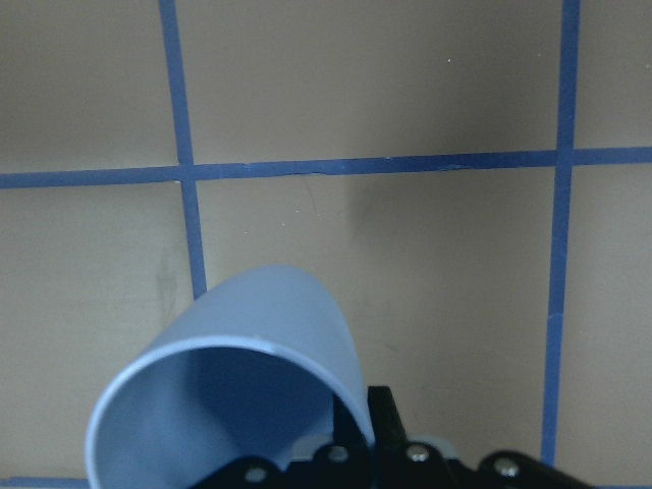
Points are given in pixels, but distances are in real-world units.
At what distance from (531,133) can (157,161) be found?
9.21 inches

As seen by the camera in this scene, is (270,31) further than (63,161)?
No

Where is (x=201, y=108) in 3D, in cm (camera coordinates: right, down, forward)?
(-7.9, -8.5, 29.7)

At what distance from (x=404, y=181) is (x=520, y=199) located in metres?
0.07

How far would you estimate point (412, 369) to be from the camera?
1.072 ft

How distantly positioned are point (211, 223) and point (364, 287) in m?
0.11

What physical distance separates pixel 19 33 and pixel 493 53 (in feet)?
0.95

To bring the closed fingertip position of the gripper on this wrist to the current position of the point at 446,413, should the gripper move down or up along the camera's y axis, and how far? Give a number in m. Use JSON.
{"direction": "down", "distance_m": 0.061}

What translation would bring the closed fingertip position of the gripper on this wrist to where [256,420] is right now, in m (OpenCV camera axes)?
(-0.042, 0.017, 0.042)

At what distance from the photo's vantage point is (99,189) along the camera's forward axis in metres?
0.31

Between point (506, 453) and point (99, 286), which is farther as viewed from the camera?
point (99, 286)

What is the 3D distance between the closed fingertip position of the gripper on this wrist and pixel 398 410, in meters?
0.19

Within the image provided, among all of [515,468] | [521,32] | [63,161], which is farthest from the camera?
[63,161]

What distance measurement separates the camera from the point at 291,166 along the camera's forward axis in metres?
0.30

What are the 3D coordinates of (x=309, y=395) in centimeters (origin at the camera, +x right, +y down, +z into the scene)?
(-0.8, 6.6, 20.8)

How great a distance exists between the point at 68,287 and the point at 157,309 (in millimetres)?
64

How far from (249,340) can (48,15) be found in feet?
0.91

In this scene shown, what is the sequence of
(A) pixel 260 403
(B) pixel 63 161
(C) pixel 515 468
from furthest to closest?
(B) pixel 63 161
(A) pixel 260 403
(C) pixel 515 468

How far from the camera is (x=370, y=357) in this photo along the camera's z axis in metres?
0.33

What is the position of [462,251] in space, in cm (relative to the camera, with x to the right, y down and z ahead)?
(8.6, 0.4, 30.5)

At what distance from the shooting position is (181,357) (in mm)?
197

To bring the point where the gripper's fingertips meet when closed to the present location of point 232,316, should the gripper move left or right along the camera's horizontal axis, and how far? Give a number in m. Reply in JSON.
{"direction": "left", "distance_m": 0.041}

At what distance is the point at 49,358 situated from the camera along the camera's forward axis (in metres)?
0.35

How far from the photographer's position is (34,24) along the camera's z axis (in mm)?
292

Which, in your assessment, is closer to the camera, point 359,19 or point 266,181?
point 359,19

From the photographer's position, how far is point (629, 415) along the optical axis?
32.3 cm

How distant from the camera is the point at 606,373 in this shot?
31.7 centimetres
